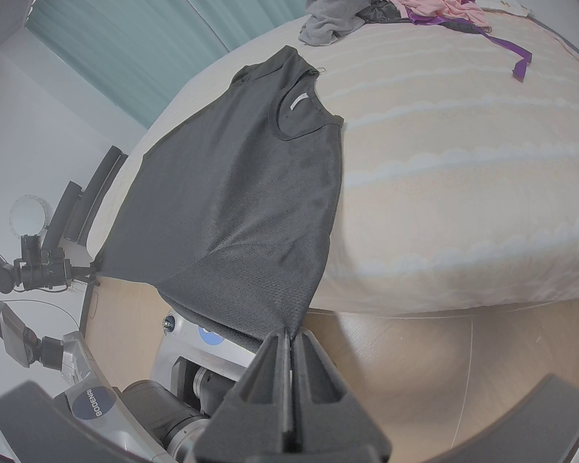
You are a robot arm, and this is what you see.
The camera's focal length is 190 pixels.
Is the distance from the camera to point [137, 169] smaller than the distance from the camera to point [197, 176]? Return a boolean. false
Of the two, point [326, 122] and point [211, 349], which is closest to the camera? point [326, 122]
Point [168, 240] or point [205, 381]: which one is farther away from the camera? point [205, 381]
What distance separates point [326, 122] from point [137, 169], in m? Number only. 0.688
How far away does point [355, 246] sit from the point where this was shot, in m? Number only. 0.135
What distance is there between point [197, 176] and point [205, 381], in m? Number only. 0.461
